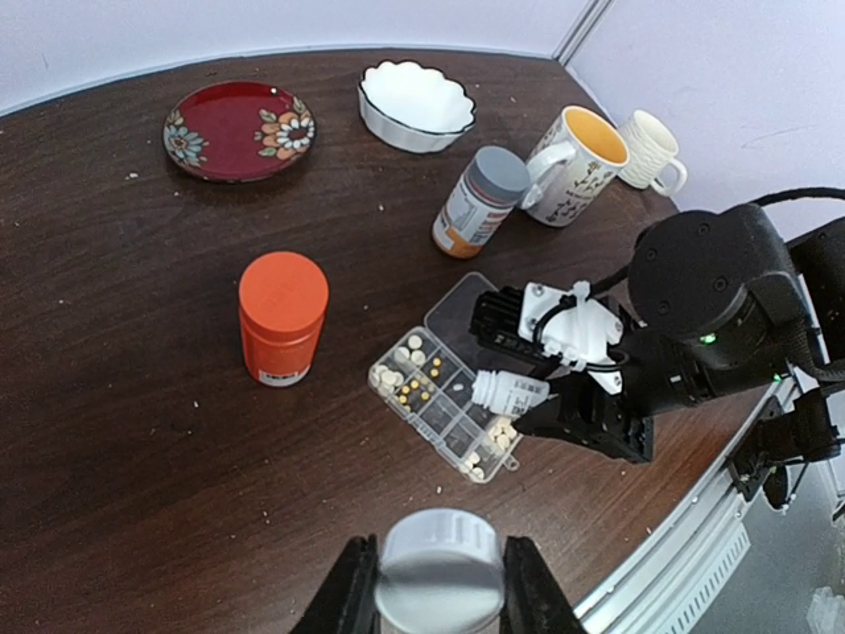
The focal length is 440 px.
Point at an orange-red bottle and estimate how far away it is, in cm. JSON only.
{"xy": [283, 315], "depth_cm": 23.4}
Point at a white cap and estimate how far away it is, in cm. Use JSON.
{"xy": [440, 562], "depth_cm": 7.9}
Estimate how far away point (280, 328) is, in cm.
23.1
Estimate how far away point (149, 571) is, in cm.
23.1
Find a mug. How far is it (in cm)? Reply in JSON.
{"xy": [574, 165], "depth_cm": 41.1}
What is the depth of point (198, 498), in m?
0.266
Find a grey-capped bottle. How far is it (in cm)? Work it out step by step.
Position in the image: (478, 198)
Edges: (454, 186), (504, 219)
Size in pixels = sqrt((504 - 454)^2 + (219 - 186)^2) = 60 px
Actual size ≈ 5.1 cm
Distance = focal length * actual size / size in pixels = 440 * 5.1 / 60 = 37.4 cm
